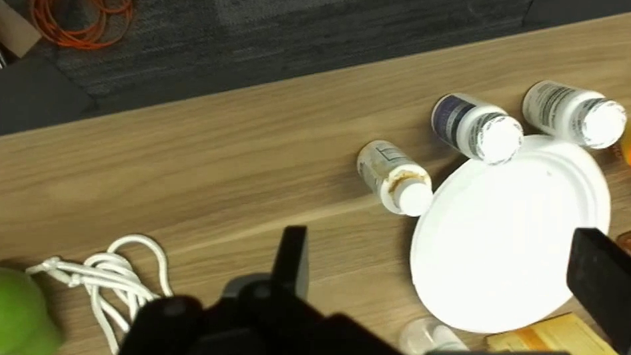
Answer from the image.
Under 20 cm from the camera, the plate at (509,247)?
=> no
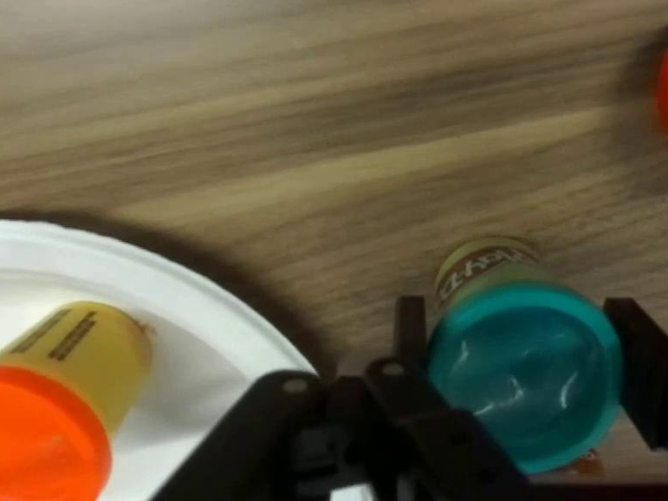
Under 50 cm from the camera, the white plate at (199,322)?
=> yes
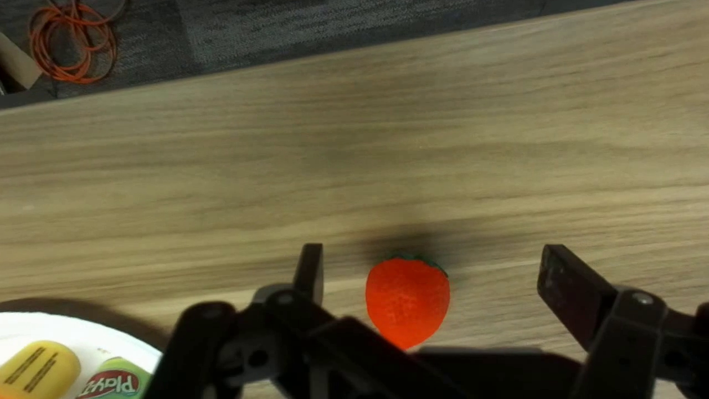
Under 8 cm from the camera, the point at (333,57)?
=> no
